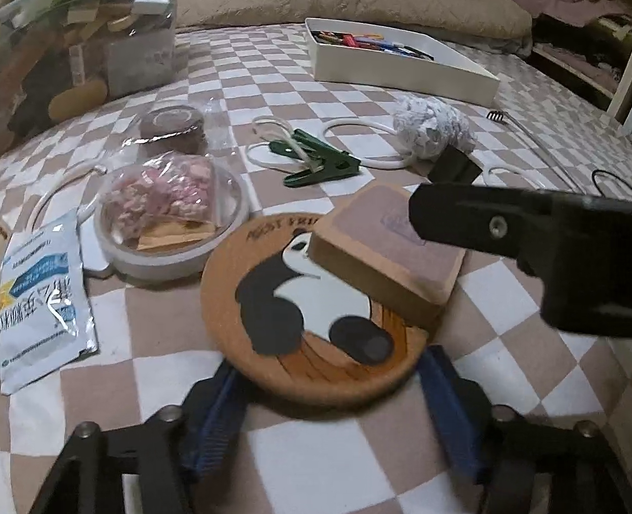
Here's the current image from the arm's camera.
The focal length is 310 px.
<question>the depth at point (x=276, y=152)?</question>
<answer>0.212 metres</answer>
<question>Tell me the distance from the viewpoint to the round cork panda coaster at (x=285, y=309).</question>
<answer>0.114 metres</answer>
<question>Depth to the tan wooden block at (x=377, y=273), please.</question>
<answer>0.117 metres</answer>
<question>Find the distance between point (x=309, y=345) and the camera.</question>
<answer>0.105 metres</answer>
<question>Is point (x=496, y=158) less than 0.1 metres out from the lens? Answer yes or no.</question>
<answer>No</answer>
